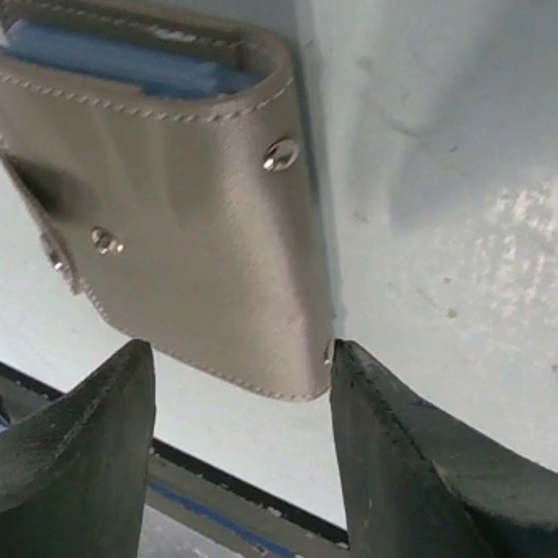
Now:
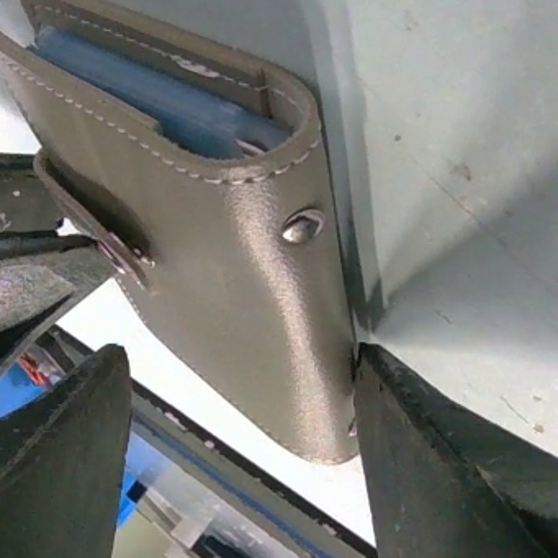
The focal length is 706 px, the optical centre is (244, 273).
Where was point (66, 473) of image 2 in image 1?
on the gripper
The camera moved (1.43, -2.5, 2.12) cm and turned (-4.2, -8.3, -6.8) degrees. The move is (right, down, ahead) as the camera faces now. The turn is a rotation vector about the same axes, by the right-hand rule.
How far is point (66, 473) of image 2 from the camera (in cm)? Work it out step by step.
In image 1: it moves with the camera, so can't triangulate
Estimated depth ≈ 9.3 cm
